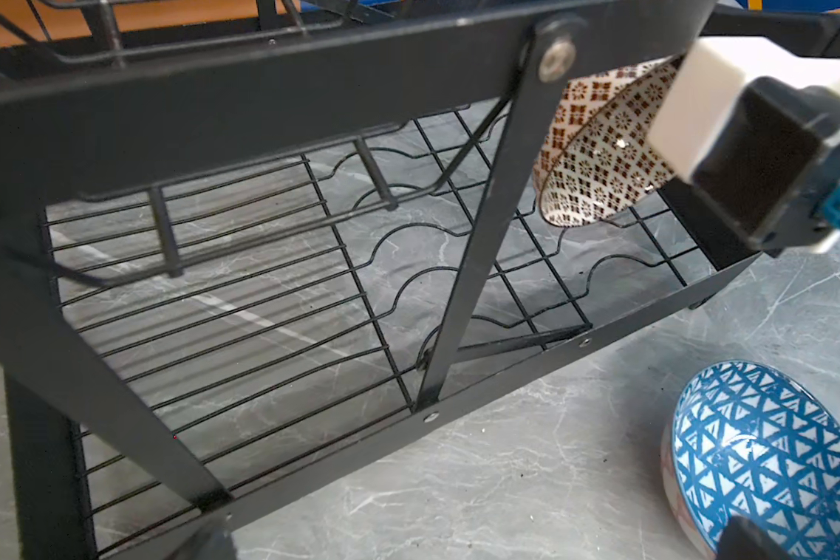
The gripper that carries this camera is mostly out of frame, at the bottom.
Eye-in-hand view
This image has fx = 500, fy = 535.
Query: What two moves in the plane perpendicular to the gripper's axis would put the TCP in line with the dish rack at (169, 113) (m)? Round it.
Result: 0.04 m to the left, then 0.07 m up
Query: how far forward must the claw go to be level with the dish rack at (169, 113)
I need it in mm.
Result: 8 mm
